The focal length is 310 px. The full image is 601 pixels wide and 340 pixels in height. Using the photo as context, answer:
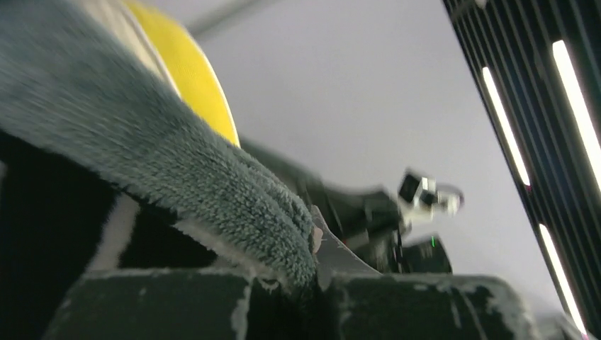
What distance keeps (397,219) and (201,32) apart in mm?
662

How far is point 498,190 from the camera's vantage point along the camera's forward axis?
0.731 meters

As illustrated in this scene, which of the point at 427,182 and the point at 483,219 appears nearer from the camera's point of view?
the point at 427,182

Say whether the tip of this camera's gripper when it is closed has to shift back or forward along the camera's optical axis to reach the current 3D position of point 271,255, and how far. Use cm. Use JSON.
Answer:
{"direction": "back", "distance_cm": 7.6}

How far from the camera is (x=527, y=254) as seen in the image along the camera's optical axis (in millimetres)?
747

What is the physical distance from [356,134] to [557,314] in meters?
0.674

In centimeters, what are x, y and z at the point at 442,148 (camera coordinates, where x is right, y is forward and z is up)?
(32.9, 73.1, 5.4)

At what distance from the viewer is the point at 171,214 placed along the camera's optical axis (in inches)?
2.93

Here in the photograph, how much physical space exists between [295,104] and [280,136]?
8.9cm

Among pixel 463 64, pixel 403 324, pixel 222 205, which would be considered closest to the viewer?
pixel 403 324

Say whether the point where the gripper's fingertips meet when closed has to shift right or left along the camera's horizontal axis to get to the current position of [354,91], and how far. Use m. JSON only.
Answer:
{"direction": "right", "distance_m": 0.119}

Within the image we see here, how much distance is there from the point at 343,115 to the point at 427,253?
0.425m

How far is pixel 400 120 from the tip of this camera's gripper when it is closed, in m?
0.644

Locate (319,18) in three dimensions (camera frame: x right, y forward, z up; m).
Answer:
(0.033, 0.724, 0.363)

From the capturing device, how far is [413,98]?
0.722 metres

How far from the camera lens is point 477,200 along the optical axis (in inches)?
29.12

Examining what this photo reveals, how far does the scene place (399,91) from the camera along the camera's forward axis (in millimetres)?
724

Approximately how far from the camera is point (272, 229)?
7.6 cm

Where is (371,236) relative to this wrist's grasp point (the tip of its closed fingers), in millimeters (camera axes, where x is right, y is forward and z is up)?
(84, 232, -64)

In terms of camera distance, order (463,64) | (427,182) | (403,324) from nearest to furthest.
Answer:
1. (403,324)
2. (427,182)
3. (463,64)

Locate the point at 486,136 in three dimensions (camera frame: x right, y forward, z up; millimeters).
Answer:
(427, 716, 82)

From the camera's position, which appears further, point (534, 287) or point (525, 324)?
point (534, 287)

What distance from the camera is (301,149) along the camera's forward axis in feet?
2.543

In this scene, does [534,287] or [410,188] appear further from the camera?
[534,287]

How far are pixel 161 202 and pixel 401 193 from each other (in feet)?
1.271

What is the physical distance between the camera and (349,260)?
0.266 ft

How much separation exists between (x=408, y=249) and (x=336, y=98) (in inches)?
17.25
